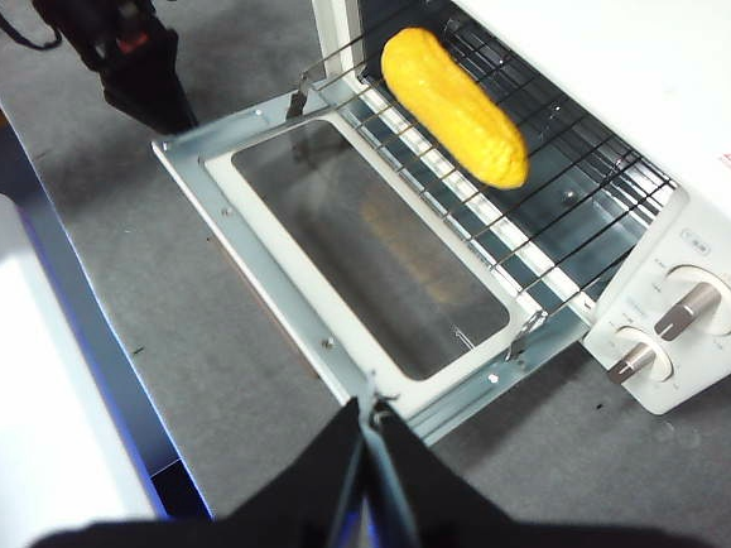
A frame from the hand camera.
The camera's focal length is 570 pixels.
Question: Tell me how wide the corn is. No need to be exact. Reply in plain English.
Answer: The corn measures 4 centimetres across.

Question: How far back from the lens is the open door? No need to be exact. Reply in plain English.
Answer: The distance from the camera to the open door comes out to 35 centimetres.

